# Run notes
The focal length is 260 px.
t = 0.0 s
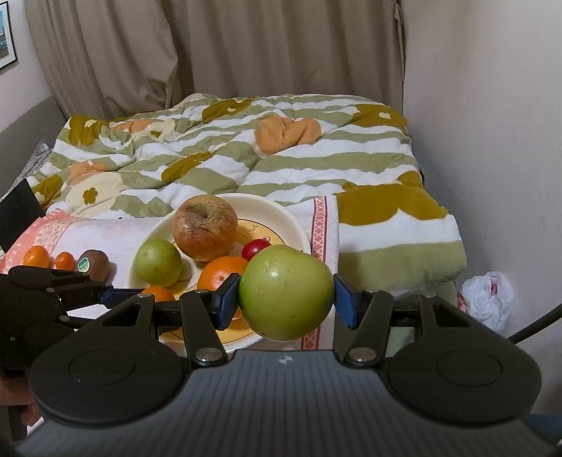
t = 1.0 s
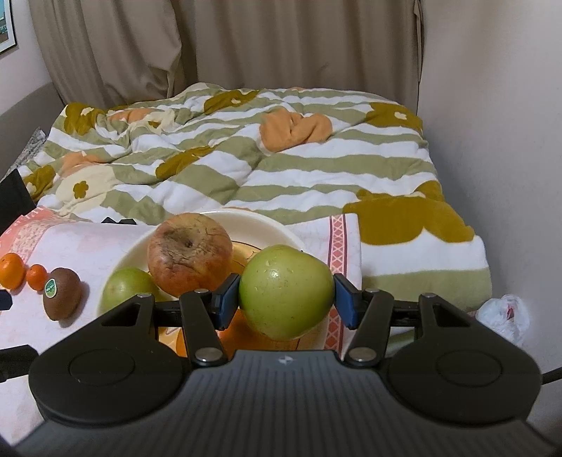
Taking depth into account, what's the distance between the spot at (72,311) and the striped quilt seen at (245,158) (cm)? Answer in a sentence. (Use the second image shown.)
The Euclidean distance from the spot at (72,311) to the striped quilt seen at (245,158) measures 54.7 cm.
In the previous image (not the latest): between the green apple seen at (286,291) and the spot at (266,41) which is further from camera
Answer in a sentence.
In terms of distance to the camera, between the green apple seen at (286,291) and the spot at (266,41) the larger belongs to the spot at (266,41).
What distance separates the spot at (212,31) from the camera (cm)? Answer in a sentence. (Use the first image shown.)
The estimated depth of the spot at (212,31) from the camera is 103.9 cm.
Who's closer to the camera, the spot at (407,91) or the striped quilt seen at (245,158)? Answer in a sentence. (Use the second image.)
Of the spot at (407,91) and the striped quilt seen at (245,158), the lower depth value goes to the striped quilt seen at (245,158).
